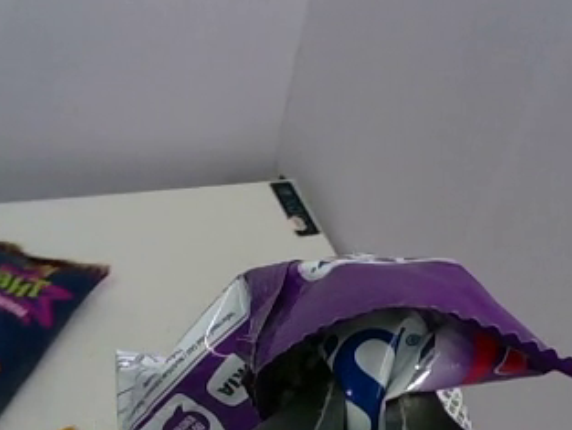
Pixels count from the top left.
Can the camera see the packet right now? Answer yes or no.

yes

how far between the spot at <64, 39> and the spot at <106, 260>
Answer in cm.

about 24.6 cm

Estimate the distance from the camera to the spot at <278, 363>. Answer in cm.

about 12.6 cm

